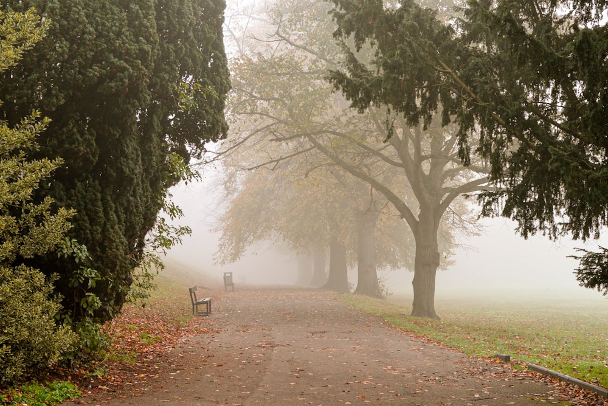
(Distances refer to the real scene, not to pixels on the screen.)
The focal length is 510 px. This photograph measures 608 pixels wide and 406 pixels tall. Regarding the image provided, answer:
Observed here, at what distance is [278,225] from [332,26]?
53.0 ft

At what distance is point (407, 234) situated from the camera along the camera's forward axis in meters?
33.5

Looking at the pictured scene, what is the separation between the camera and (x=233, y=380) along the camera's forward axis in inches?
312

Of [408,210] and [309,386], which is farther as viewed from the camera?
[408,210]

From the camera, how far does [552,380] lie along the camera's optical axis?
25.8 ft

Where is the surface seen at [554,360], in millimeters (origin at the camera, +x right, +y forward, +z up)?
(4829, 9797, -3034)

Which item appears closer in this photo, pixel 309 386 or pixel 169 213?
pixel 309 386

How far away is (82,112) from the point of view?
24.4ft

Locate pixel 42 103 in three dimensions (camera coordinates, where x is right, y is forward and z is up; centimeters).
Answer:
(-344, 667, 131)

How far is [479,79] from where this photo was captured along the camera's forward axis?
7527 mm

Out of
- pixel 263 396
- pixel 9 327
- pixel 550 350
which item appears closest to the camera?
pixel 9 327

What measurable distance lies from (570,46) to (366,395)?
5.30 metres

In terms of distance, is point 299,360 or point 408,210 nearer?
point 299,360

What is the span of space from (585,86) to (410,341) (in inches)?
299

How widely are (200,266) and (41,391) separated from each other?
6362 centimetres

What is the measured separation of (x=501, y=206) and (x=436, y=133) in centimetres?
879

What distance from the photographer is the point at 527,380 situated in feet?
26.3

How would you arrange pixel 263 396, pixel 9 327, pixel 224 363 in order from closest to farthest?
pixel 9 327
pixel 263 396
pixel 224 363

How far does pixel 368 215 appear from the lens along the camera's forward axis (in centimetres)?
2705

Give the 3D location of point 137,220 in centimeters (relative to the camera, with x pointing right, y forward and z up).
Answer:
(-270, 823, -29)

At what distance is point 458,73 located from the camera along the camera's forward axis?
8102mm

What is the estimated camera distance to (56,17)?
6762 millimetres

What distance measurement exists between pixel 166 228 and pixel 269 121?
20.2 metres
